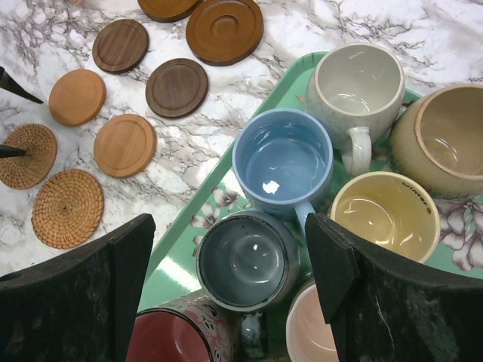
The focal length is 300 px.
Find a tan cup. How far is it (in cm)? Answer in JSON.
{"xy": [383, 207], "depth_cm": 30.9}
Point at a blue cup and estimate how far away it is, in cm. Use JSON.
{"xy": [282, 150], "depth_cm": 35.0}
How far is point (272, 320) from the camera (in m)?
0.309
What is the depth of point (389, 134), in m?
0.291
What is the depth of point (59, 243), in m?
0.384
